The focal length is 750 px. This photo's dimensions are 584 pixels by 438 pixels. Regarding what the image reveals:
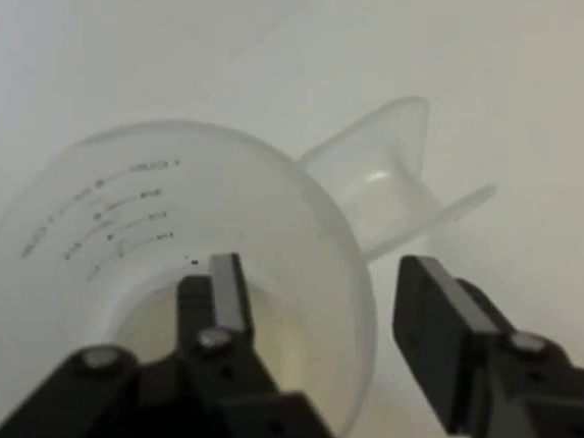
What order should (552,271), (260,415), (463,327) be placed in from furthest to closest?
1. (552,271)
2. (463,327)
3. (260,415)

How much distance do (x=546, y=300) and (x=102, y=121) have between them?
0.150 metres

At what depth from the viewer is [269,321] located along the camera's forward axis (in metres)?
0.177

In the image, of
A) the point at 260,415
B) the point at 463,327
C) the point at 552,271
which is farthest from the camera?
the point at 552,271

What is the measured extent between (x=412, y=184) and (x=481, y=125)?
0.031 metres

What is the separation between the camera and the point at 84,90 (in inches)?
9.88

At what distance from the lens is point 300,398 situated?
0.346 ft

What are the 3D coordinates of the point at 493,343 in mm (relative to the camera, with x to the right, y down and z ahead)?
(34, 22, 136)

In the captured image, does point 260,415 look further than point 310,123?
No

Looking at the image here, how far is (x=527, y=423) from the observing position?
106mm

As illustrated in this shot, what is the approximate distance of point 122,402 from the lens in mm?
109

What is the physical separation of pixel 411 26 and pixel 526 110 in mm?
46

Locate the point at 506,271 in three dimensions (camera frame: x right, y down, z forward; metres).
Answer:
(0.063, 0.016, 0.237)

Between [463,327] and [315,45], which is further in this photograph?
[315,45]

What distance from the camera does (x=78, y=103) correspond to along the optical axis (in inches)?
9.82

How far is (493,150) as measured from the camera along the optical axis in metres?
0.248

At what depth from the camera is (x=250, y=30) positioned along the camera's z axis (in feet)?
0.848

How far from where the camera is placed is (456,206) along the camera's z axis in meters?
0.242

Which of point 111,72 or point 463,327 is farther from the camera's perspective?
point 111,72

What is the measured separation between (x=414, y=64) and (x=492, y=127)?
0.107 ft

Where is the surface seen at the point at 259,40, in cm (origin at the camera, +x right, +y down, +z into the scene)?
(-1.2, -6.1, 25.7)

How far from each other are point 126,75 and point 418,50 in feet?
0.322

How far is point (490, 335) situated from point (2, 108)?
18.3 cm
